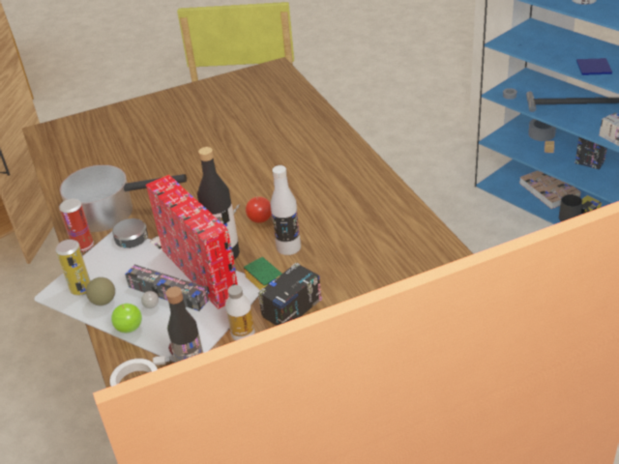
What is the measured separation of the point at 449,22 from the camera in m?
4.784

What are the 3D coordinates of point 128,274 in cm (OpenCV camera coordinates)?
(-42.2, 9.8, 194.8)

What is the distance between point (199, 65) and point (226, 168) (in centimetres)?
105.6

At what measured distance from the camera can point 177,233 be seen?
74.99 inches

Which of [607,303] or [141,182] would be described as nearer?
[607,303]

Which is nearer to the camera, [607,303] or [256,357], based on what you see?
[256,357]

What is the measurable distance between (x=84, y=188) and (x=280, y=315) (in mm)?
762

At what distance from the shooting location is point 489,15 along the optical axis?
3.458m

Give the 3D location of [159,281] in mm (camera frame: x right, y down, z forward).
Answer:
(-345, 114, 1918)

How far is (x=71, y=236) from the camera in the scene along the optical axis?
2.062 meters

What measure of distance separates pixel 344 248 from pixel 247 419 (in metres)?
0.912

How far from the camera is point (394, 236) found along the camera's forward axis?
2.055 m

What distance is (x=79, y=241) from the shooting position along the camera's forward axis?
2.068 meters

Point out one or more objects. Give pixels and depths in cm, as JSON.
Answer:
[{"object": "box", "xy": [290, 295], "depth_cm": 180.6}, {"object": "bottle", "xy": [182, 328], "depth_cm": 163.7}]

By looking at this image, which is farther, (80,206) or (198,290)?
(80,206)

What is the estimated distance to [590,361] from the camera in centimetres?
145.1

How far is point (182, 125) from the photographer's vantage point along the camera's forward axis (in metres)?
2.545

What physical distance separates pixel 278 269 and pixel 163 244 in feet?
0.947
